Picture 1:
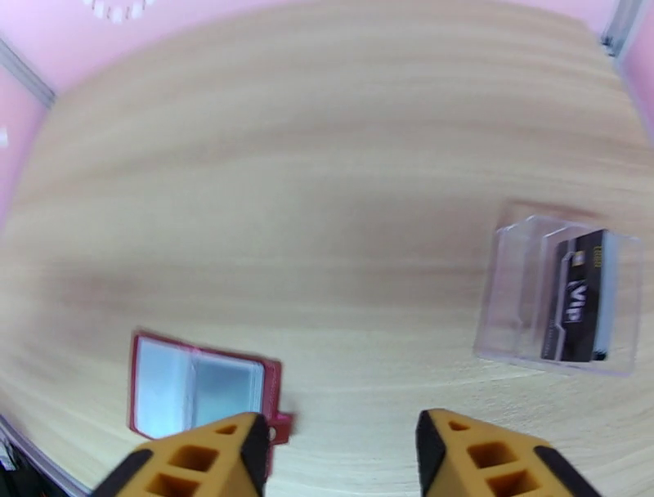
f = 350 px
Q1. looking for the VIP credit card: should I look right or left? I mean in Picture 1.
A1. right

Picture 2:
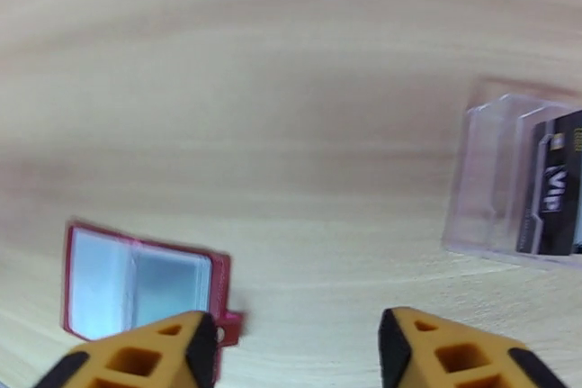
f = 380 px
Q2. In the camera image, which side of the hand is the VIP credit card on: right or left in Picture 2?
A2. right

